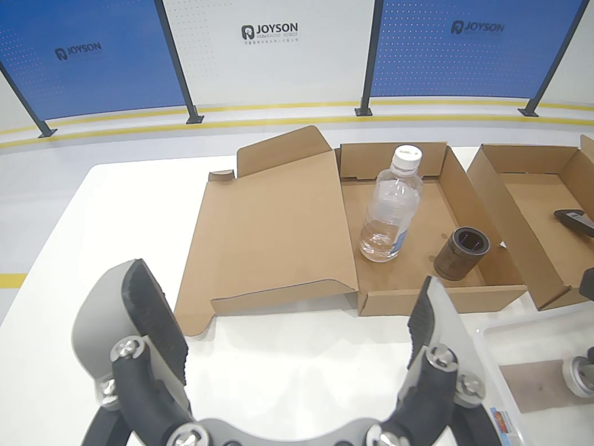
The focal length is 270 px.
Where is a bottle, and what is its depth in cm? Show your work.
Position in the image: (397, 194)
Endpoints: (371, 196), (416, 210)
Size in pixels = √((416 - 371)² + (210 - 196)²) = 47 px
Real size ≈ 5.7 cm
Distance from the camera = focal length · real size / size in pixels = 270 · 5.7 / 47 = 32.7 cm
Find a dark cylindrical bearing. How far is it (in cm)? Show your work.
Position in the image: (467, 244)
Endpoints: (446, 241), (474, 265)
Size in pixels = √((474 - 446)² + (265 - 241)²) = 37 px
Real size ≈ 5.0 cm
Distance from the camera = focal length · real size / size in pixels = 270 · 5.0 / 37 = 36.5 cm
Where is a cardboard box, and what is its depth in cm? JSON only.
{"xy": [520, 183], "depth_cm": 52.5}
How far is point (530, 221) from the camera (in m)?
0.471
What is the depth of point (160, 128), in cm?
224.5
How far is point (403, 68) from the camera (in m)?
2.042
